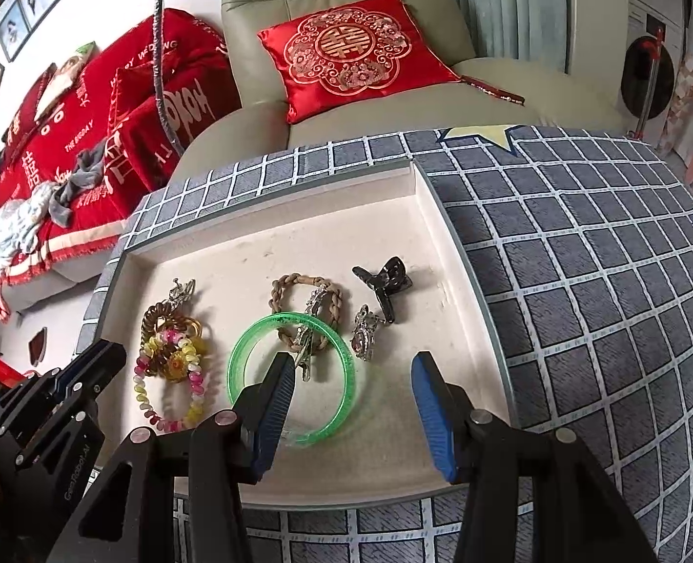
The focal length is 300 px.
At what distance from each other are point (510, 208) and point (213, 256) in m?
0.253

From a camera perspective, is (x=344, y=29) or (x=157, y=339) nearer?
(x=157, y=339)

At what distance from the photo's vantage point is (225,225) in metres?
0.239

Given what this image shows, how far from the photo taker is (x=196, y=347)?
0.604ft

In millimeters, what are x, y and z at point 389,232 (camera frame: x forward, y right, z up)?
(218, 32, 36)

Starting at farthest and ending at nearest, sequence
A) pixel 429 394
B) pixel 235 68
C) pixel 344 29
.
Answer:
pixel 235 68 → pixel 344 29 → pixel 429 394

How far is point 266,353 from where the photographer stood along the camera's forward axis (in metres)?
0.183

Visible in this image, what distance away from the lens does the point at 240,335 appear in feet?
0.639

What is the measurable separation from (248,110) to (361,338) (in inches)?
28.04

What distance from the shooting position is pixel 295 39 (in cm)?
57.2

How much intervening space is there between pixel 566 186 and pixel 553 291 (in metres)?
0.123

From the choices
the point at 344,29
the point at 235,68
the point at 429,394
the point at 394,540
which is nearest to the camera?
the point at 429,394

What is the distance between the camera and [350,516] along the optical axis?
0.122 metres

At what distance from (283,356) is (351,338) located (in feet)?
0.238

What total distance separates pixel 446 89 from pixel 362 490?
26.90 inches

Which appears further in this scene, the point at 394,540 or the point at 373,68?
the point at 373,68

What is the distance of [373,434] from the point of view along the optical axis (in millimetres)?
144

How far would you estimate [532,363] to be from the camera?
145mm

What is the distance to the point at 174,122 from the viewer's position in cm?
69.7

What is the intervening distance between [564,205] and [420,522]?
25.4 cm

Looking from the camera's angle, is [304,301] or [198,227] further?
[198,227]

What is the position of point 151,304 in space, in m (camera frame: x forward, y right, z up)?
(0.235, -0.180, -0.020)

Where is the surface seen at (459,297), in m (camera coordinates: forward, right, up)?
(0.170, 0.067, -0.009)
